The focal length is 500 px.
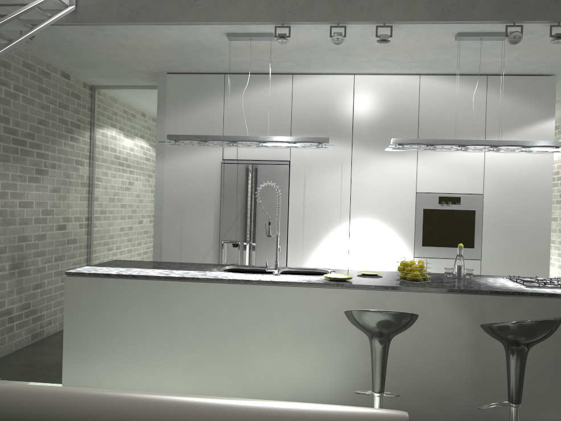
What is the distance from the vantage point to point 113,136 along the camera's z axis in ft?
21.0

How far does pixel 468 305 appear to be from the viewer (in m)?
3.51

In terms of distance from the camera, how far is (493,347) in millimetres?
3497

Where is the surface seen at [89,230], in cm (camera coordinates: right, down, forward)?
(-245, 26, 645)

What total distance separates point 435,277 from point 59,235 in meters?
4.16

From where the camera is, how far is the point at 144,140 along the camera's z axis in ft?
20.9

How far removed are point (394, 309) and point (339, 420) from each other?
170cm

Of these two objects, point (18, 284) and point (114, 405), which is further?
point (18, 284)

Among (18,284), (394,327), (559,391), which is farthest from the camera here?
(18,284)

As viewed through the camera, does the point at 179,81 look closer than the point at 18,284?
No

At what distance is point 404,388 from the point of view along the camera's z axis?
3.56m

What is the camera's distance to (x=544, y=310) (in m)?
3.46

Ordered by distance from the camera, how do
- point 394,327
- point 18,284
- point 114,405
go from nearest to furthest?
point 114,405 → point 394,327 → point 18,284

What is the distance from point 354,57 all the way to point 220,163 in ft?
6.04

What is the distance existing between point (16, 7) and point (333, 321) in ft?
10.8

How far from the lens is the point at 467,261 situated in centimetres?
536

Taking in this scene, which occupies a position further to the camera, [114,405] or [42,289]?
[42,289]

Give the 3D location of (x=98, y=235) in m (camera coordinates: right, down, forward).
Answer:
(-2.32, 0.32, 6.43)

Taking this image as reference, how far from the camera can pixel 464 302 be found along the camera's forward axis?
11.5 feet

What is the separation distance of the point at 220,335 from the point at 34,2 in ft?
9.14

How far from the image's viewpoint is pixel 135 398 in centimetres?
208

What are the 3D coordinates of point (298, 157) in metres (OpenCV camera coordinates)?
(0.20, -0.58, 5.53)

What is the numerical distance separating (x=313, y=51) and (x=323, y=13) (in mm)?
772
